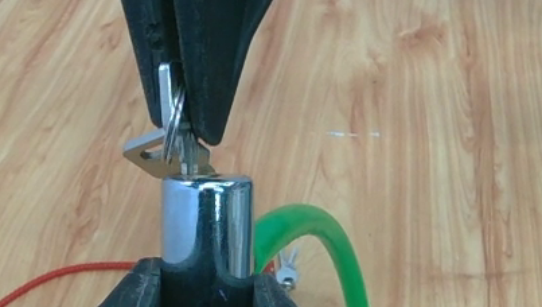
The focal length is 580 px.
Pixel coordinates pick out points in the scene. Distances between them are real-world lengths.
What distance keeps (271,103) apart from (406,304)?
0.726 feet

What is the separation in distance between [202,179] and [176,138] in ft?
0.041

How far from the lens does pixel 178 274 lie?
125 millimetres

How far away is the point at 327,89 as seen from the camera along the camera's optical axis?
0.529 m

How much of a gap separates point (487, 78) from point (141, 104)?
304 mm

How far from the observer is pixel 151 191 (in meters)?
0.465

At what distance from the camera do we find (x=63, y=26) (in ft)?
2.115

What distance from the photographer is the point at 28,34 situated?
0.641 m

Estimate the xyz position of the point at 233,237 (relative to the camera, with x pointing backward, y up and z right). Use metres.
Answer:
(-0.125, -0.018, -0.008)

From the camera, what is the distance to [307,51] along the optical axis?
0.569 metres

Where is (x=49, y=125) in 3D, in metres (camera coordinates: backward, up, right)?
(-0.533, 0.026, -0.209)

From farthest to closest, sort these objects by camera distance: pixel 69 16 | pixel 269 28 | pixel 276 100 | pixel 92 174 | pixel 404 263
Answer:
1. pixel 69 16
2. pixel 269 28
3. pixel 276 100
4. pixel 92 174
5. pixel 404 263

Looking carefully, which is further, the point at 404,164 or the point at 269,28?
the point at 269,28

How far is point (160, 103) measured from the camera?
13.1 cm

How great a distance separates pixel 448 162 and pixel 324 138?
0.321ft

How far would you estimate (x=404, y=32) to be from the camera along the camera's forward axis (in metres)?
0.574

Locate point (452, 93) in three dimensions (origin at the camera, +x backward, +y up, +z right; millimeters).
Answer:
(-510, 49, 150)

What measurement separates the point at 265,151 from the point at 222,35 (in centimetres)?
35.4

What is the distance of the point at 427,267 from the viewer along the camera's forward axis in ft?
1.302

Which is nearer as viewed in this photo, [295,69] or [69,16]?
[295,69]

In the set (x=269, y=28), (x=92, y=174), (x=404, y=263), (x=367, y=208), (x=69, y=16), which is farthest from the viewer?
(x=69, y=16)

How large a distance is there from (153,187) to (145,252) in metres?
0.063

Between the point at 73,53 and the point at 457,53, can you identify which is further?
the point at 73,53
